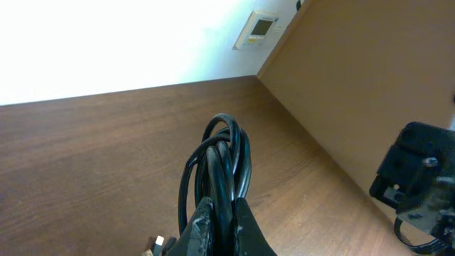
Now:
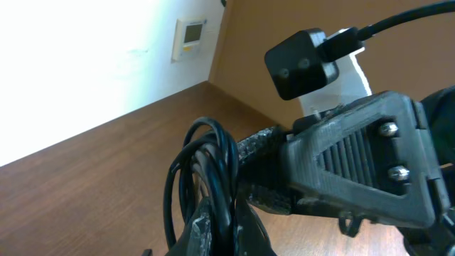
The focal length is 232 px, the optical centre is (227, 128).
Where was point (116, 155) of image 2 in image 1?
[163, 118]
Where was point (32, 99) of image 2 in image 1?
[114, 47]
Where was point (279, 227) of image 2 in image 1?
[289, 231]
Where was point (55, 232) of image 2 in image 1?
[103, 166]
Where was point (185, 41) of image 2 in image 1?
[252, 33]
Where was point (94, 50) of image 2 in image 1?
[176, 18]
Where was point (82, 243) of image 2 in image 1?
[122, 184]
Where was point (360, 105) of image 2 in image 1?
moved
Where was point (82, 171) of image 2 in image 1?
[133, 122]
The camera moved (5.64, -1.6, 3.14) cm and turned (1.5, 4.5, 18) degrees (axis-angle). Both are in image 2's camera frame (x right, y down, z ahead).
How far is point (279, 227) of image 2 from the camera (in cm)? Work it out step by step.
Match in image 1: (289, 231)
Lens distortion: small
With the camera's turn undone = (289, 231) rotated by (-1.5, -4.5, -18) degrees = (300, 215)
Disparity in x = 300 - 279 = 21 px
Pixels from centre = 300 - 227 = 73 px
Depth = (focal length · move right - pixels from centre · move ahead) / disparity = (232 · 5.64 - 73 · 3.14) / 21 = (1308.48 - 229.22) / 21 = 1079.26 / 21 = 51.4 cm
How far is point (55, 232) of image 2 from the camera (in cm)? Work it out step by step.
Match in image 1: (103, 166)
Lens distortion: small
With the camera's turn undone = (103, 166) rotated by (-1.5, -4.5, -18) degrees = (98, 215)
Disparity in x = 98 - 55 = 43 px
Pixels from centre = 98 - 227 = -129 px
Depth = (focal length · move right - pixels from centre · move ahead) / disparity = (232 · 5.64 - (-129) · 3.14) / 43 = (1308.48 - (-405.06)) / 43 = 1713.54 / 43 = 39.8 cm
